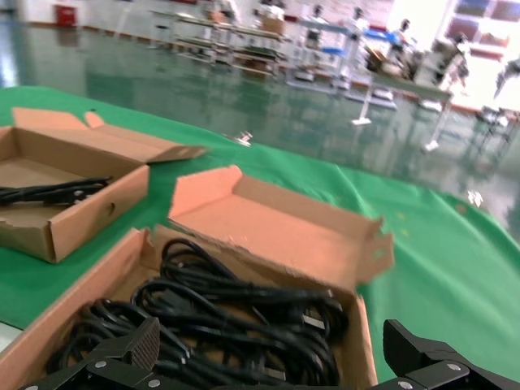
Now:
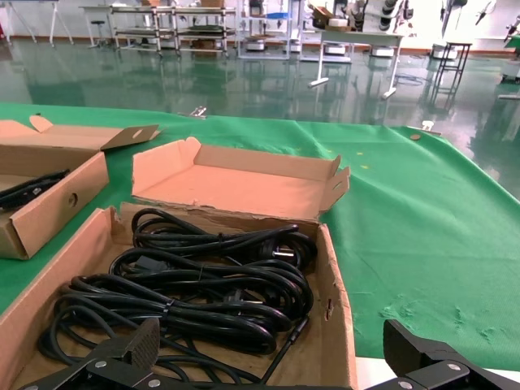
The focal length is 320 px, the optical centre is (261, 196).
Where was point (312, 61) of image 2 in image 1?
[357, 100]
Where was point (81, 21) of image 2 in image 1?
[147, 23]
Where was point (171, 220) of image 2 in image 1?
[202, 255]
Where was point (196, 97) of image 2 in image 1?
[237, 113]
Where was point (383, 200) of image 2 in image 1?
[421, 275]
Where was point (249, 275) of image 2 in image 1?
[274, 338]
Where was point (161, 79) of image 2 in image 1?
[208, 89]
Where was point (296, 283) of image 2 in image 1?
[322, 361]
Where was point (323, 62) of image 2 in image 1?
[368, 104]
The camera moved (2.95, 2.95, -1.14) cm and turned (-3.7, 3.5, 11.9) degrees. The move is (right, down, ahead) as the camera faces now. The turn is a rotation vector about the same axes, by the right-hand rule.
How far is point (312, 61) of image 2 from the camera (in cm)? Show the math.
In image 1: (357, 100)
Lens distortion: small
With the camera's turn undone = (357, 100) rotated by (3.7, -3.5, -11.9) degrees = (314, 63)
Parallax in x = 314 - 312 = 2 px, too small to triangulate
Estimated depth ~ 420.4 cm
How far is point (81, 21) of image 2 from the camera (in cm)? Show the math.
In image 1: (147, 23)
Lens distortion: small
With the camera's turn undone = (147, 23) rotated by (3.7, -3.5, -11.9) degrees = (82, 22)
Parallax in x = 82 - 81 = 1 px, too small to triangulate
Estimated depth ~ 467.5 cm
